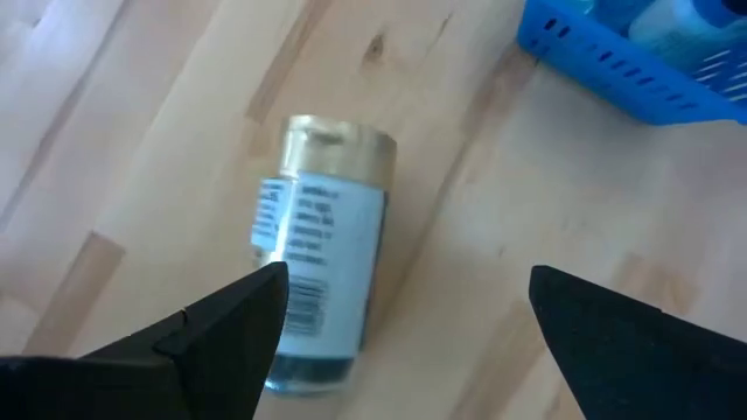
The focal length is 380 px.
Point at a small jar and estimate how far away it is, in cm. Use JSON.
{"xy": [318, 226], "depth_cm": 14.7}
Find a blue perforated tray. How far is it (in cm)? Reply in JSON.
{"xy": [668, 97], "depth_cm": 16.8}
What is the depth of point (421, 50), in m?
0.21
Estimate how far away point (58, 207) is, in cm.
21.0
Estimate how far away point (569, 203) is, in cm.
20.3
